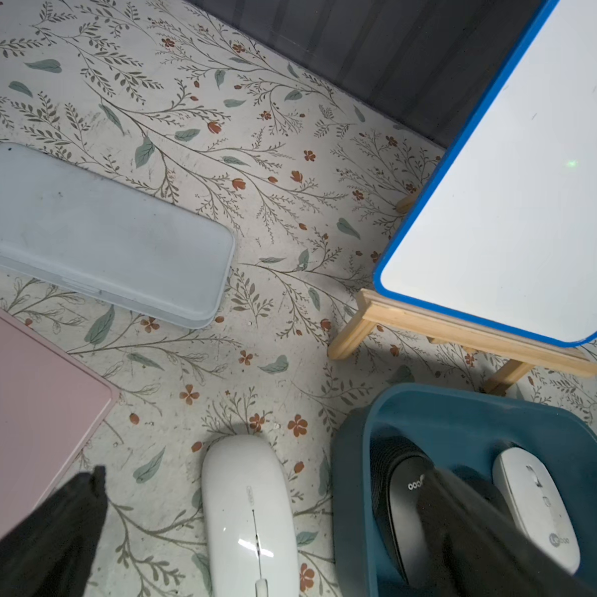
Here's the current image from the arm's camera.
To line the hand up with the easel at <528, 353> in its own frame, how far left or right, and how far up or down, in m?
right: 0.218, then down: 0.070
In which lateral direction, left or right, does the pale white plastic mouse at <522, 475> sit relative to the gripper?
right
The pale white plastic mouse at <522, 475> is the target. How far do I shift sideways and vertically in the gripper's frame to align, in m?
right: 0.236, then down: 0.179
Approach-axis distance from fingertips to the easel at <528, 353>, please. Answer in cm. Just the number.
15.8
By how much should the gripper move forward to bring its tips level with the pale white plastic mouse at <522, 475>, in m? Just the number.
0.137
